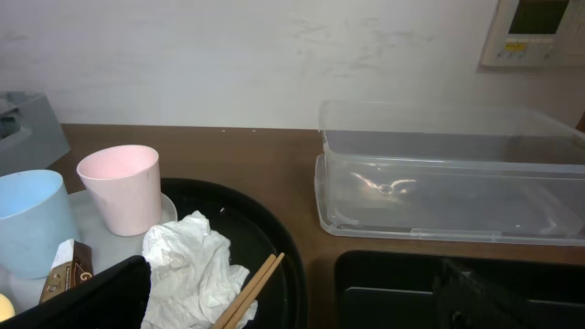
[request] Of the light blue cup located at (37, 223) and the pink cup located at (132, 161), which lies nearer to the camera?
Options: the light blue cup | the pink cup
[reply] the light blue cup
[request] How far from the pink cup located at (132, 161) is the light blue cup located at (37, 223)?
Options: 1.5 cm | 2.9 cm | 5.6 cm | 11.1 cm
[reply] 11.1 cm
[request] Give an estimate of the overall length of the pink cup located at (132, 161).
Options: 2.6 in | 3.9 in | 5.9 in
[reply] 3.9 in
